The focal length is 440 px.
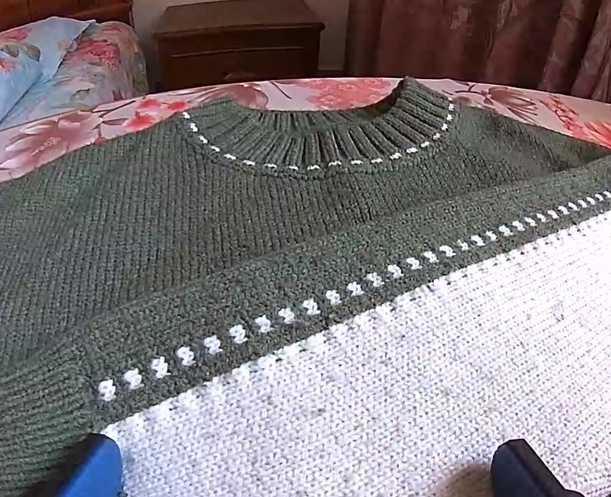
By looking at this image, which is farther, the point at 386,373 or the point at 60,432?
the point at 386,373

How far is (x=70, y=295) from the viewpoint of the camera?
0.141m

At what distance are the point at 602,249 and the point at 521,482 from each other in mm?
131

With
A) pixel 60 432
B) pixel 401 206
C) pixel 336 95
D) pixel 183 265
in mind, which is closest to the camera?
pixel 60 432

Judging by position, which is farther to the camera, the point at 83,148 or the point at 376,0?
the point at 376,0

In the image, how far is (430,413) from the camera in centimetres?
11.4

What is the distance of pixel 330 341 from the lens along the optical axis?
12.9 centimetres

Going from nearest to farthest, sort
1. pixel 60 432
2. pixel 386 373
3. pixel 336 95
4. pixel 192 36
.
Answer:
pixel 60 432 < pixel 386 373 < pixel 336 95 < pixel 192 36

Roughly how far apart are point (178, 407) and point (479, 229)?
0.428ft

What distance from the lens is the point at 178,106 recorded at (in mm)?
274

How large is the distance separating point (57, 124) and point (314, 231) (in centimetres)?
21.4

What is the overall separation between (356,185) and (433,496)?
13.6cm

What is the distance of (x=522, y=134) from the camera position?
0.239 meters

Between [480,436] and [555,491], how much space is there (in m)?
0.036

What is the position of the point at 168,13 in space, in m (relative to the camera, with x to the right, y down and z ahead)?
(-0.443, -0.793, 1.272)

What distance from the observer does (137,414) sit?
108 millimetres

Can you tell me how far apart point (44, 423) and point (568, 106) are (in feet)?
1.406

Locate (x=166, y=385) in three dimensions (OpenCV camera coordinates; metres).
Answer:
(-0.039, 0.037, 0.115)

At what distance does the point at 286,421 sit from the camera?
0.110 meters

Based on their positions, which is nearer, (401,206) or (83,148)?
(401,206)

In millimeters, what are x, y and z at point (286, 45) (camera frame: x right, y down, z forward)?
(-55, -590, 1187)

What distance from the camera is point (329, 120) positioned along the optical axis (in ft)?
0.811

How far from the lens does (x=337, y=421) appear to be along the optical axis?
11.1cm
